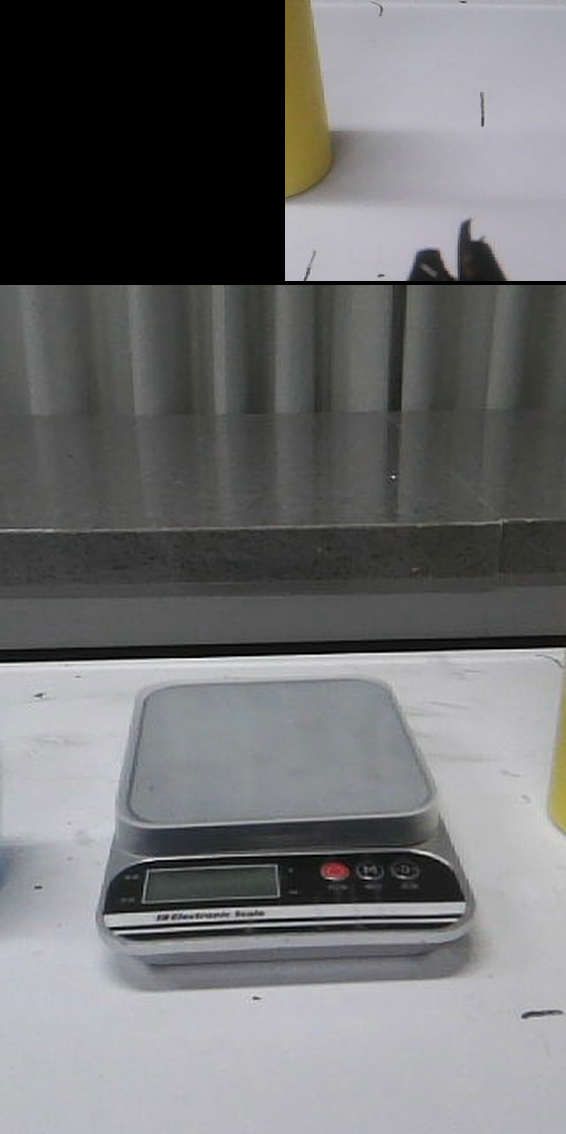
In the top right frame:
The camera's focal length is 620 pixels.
Q1. camera to the spot at pixel (484, 1) distance pls
A1. 51.5 centimetres.

Q2. camera to the spot at pixel (417, 4) distance pls
A2. 51.6 centimetres.

Q3. Guess how far the spot at pixel (395, 270) is from the lens.
A3. 29.4 centimetres.

Q4. As seen in the photo, which lies farther from the camera: the spot at pixel (299, 194) or the spot at pixel (446, 33)?
A4. The spot at pixel (446, 33).

Q5. Compute the depth of the spot at pixel (407, 204) in camera coordinates.
A5. 32.8 centimetres.

Q6. what's the real distance the spot at pixel (484, 1) to the spot at pixel (407, 204)
A6. 24.7 centimetres.

